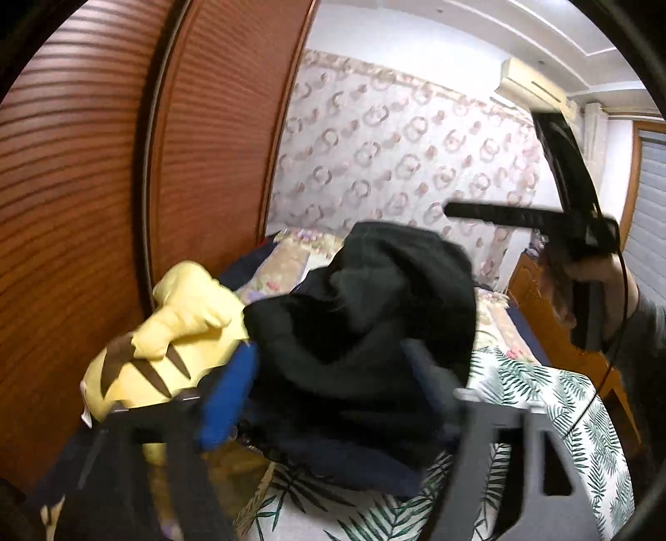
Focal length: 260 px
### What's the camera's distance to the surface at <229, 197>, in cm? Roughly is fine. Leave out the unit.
78

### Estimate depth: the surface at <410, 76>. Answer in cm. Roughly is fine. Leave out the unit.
146

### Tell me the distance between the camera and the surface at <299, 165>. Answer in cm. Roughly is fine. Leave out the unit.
192

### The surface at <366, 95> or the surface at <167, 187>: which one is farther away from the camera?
surface at <366, 95>

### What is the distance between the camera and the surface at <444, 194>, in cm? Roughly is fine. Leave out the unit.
181

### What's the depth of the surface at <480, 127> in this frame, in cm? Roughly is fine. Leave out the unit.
151

